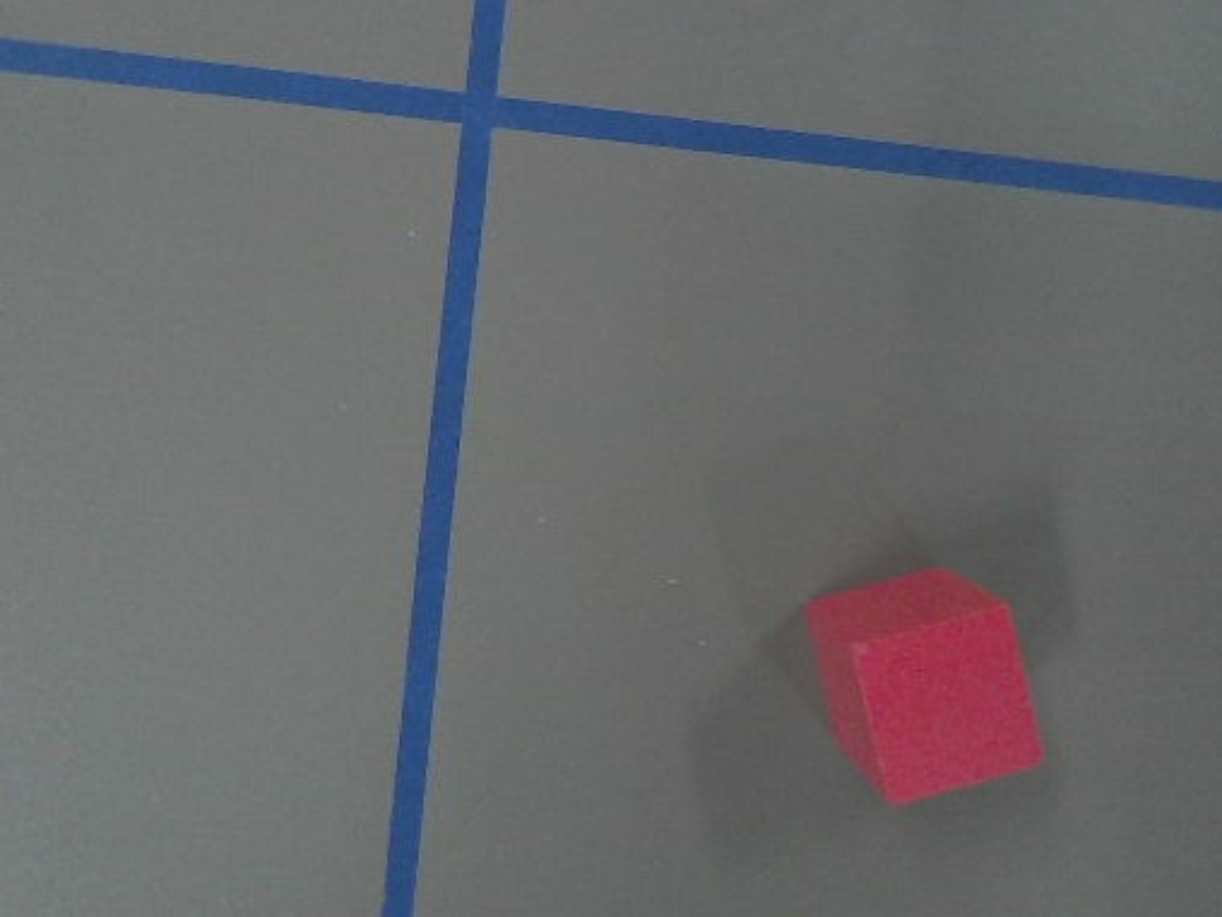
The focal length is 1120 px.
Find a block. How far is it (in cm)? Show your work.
Pixel: (922, 670)
Opposite edges: (898, 577), (950, 787)
Apparent span = √((950 - 898)² + (787 - 577)²) = 216 px
Physical span ≈ 6.6 cm
Distance from the camera = focal length × physical span / apparent span = 1120 × 6.6 / 216 = 34.2 cm
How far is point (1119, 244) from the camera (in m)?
0.380
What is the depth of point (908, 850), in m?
0.375
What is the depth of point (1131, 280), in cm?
38.1
